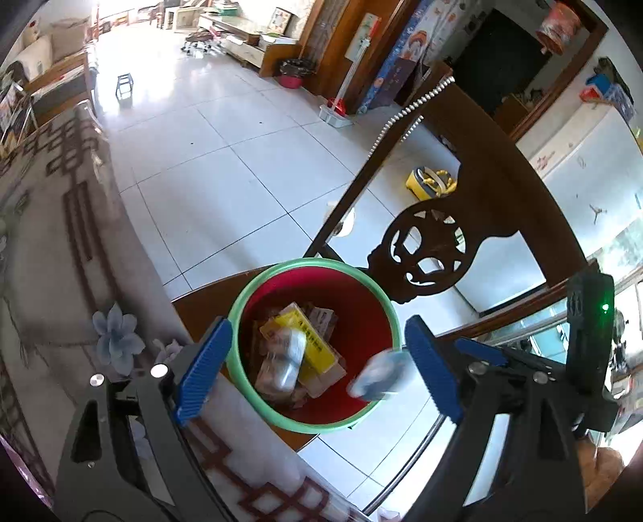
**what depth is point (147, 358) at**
16.2 cm

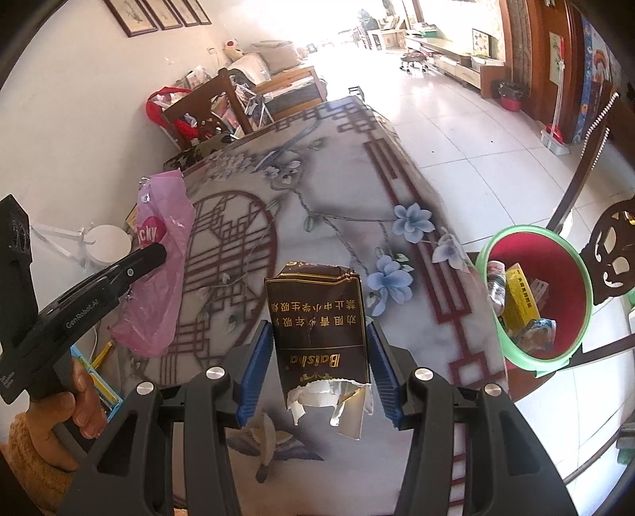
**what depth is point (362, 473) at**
18.1 cm

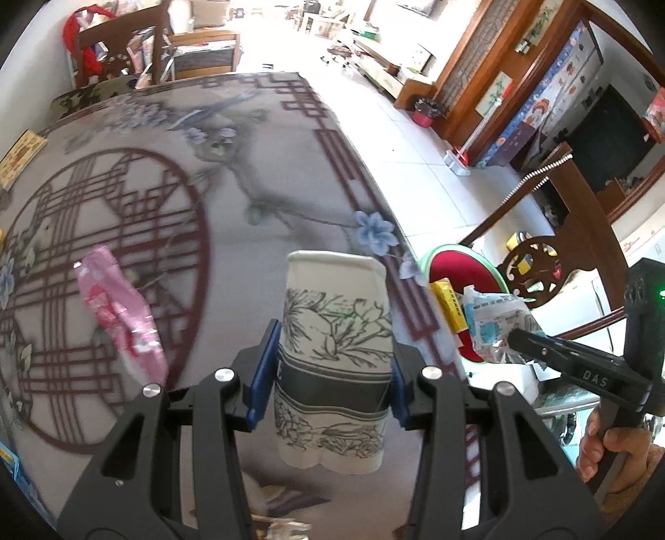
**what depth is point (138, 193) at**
25.3 cm

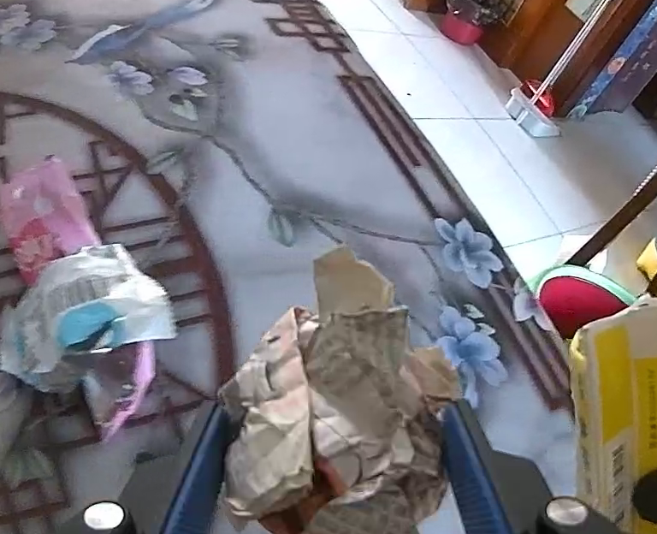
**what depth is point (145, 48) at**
42.3 cm

